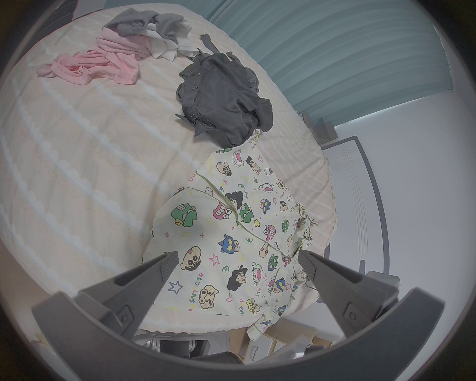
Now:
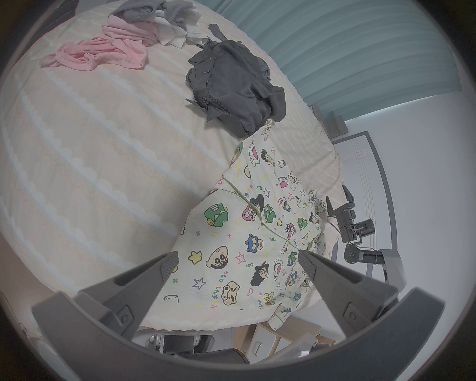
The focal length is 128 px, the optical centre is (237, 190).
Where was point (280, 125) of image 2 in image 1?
[268, 134]
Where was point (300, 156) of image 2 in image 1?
[288, 163]
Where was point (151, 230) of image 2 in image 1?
[142, 237]
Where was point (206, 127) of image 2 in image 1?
[194, 141]
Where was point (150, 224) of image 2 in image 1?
[141, 231]
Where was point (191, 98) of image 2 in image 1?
[180, 113]
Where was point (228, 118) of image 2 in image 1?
[213, 131]
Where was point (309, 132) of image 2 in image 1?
[297, 140]
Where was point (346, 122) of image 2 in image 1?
[335, 127]
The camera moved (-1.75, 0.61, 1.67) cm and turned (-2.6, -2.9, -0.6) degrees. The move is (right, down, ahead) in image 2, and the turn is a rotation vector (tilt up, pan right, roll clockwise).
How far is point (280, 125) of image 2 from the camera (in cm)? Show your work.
Same point in image 1: (268, 134)
Lens distortion: too large to triangulate
Depth by eye ≈ 45.6 cm
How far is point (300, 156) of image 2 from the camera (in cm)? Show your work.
Same point in image 1: (288, 163)
Lens distortion: too large to triangulate
Depth by eye ≈ 51.9 cm
